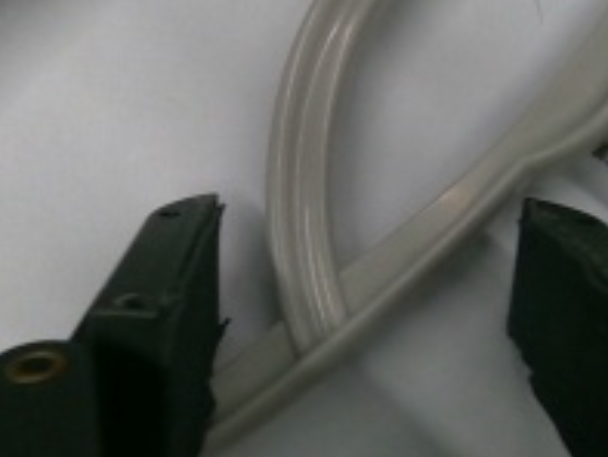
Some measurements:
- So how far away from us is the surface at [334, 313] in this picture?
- approximately 10.5 centimetres
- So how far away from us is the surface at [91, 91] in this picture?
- approximately 11.9 centimetres
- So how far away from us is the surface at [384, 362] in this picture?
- approximately 10.7 centimetres
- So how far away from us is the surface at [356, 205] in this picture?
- approximately 11.3 centimetres
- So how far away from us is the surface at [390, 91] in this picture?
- approximately 11.8 centimetres
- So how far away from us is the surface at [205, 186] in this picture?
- approximately 11.4 centimetres
